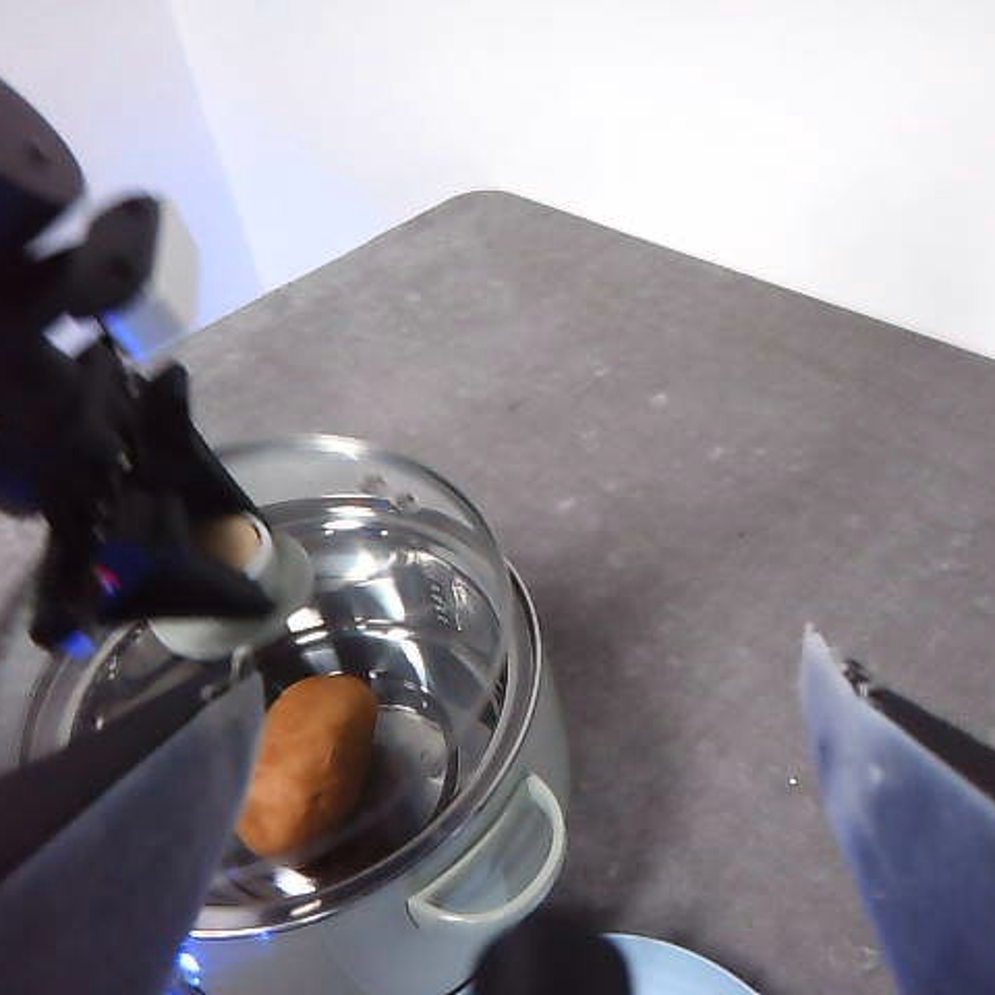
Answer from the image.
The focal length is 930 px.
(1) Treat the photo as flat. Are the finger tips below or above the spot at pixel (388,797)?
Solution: above
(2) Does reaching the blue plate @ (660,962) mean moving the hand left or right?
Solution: right
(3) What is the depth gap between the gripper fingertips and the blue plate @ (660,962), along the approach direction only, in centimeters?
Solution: 20.9cm
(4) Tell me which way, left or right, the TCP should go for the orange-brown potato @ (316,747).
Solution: left
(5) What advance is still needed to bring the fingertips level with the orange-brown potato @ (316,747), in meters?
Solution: 0.250m
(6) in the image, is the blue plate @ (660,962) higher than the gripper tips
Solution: no
